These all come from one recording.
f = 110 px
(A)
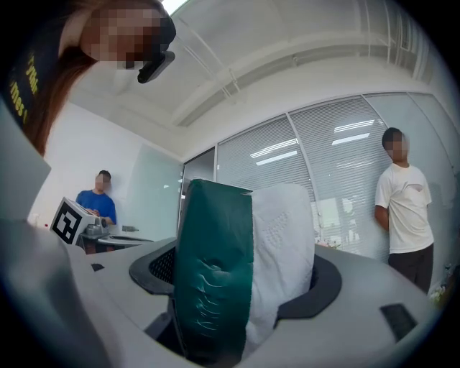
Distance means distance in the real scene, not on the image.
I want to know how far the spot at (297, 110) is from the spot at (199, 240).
1.552 m
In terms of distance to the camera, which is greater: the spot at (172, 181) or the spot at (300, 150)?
the spot at (172, 181)
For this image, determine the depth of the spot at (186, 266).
0.063 m
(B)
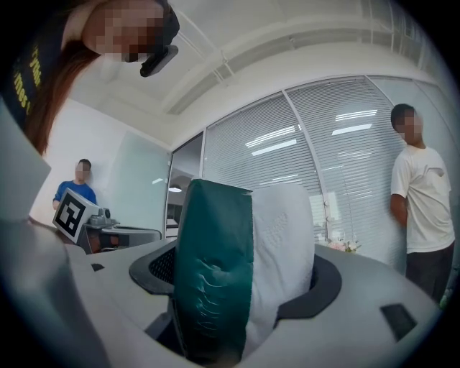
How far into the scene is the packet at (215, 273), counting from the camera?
0.064 m
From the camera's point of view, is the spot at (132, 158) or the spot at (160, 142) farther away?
the spot at (160, 142)
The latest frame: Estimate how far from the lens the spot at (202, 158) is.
1.247 m
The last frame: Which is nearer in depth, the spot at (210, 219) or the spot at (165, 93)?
the spot at (210, 219)
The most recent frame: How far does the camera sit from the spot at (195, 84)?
1.482 m
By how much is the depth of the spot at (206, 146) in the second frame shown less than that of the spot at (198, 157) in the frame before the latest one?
0.554 m
